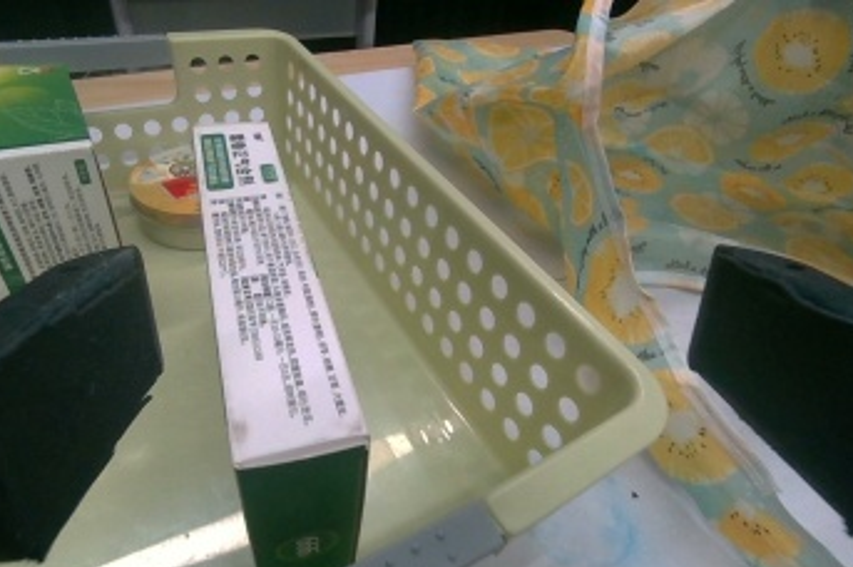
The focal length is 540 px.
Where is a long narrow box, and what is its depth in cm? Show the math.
Position in the image: (294, 409)
Endpoints: (221, 363), (339, 346)
Apparent span = √((339 − 221)² + (363 − 346)²) = 119 px
Physical span ≈ 2.7 cm
Depth = focal length × physical span ÷ apparent span = 540 × 2.7 ÷ 119 = 12.3 cm
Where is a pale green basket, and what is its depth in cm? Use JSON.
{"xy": [513, 401], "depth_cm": 19.8}
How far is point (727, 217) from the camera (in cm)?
35.8
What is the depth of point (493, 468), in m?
0.214
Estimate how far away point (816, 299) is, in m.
0.066
